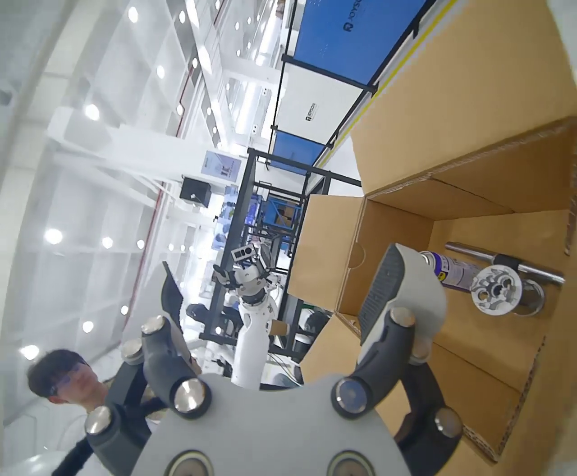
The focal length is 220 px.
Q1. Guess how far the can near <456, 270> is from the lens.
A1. Somewhere near 0.9 feet.

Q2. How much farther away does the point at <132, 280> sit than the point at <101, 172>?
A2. Depth difference is 4.1 feet.

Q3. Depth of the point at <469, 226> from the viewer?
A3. About 1.1 feet from the camera.

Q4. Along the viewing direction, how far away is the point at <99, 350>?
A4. 12.9 feet.

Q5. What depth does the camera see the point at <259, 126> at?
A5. About 16.9 feet from the camera.

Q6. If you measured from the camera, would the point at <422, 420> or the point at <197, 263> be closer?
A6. The closer one is the point at <422, 420>.

